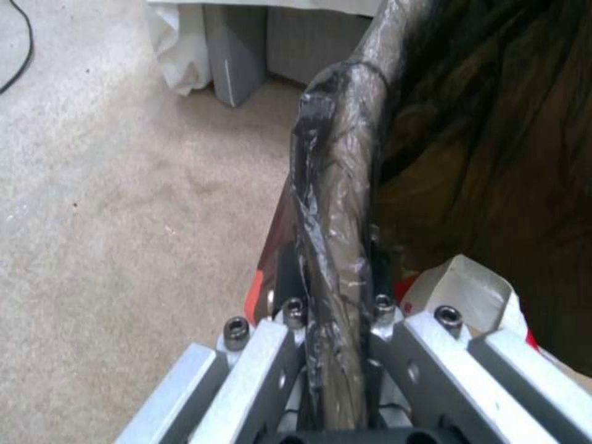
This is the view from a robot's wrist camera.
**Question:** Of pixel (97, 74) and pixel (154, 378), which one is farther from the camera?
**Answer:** pixel (97, 74)

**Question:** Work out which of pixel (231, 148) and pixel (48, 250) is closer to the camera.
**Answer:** pixel (48, 250)

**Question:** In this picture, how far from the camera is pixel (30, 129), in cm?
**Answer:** 58.5 centimeters

